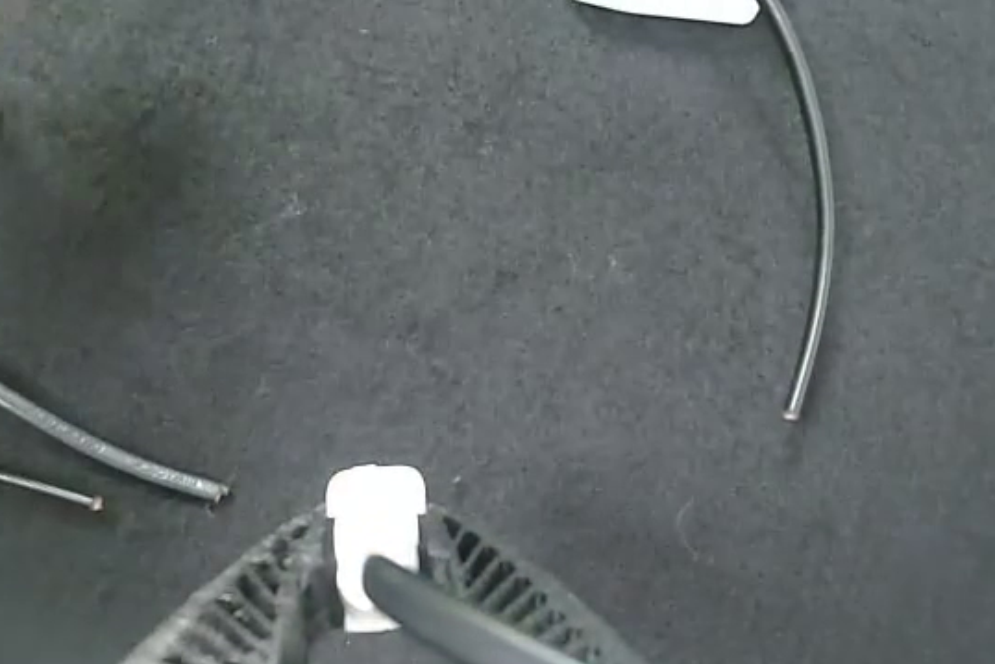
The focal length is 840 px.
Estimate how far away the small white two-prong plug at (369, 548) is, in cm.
12.8
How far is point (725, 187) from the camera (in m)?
0.204
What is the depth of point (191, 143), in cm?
20.2
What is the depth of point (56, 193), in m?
0.199
